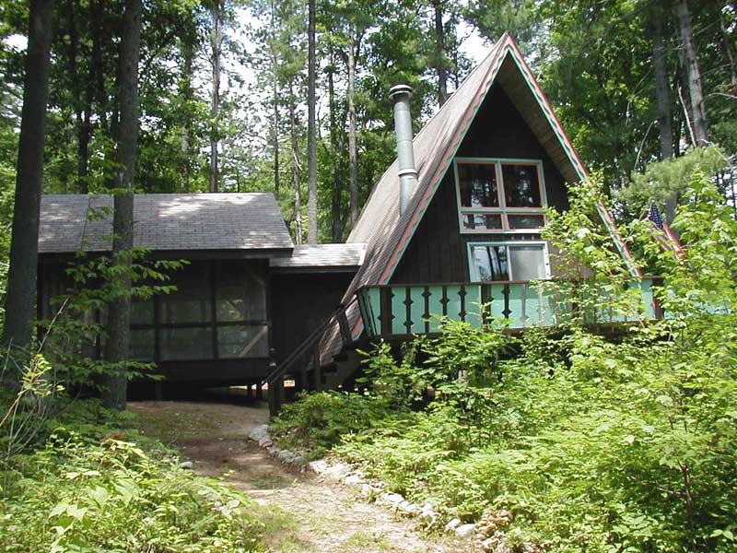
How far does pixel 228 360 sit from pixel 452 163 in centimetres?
662

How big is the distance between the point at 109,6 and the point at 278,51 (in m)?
16.1

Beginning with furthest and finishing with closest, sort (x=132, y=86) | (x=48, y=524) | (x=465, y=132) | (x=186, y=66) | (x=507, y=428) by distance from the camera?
(x=186, y=66)
(x=465, y=132)
(x=132, y=86)
(x=507, y=428)
(x=48, y=524)

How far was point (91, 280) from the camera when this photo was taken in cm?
1449

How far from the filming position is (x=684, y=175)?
14773 millimetres

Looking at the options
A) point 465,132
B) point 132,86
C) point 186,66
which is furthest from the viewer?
point 186,66

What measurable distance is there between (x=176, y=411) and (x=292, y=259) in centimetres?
477

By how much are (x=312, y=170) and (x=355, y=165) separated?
20.6ft

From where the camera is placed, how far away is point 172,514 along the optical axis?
449 cm

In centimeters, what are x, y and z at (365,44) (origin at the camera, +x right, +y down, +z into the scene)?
(-16, -1144, 3206)

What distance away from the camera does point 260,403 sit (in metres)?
15.0

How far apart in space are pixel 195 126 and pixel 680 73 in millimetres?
18633

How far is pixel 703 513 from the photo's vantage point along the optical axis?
423 centimetres

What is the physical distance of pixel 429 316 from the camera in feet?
35.9

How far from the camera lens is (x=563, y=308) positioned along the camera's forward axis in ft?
35.6

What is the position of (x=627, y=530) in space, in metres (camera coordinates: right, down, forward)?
(1.62, 1.59, 4.05)

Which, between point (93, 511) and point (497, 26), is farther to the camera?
point (497, 26)

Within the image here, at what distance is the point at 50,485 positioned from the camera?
14.6ft

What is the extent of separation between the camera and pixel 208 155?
102 feet

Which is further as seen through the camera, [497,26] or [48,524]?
[497,26]

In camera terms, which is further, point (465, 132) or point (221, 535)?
point (465, 132)

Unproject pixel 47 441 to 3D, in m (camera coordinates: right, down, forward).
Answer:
(-2.61, 1.35, 5.28)

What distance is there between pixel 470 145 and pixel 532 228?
2158 mm
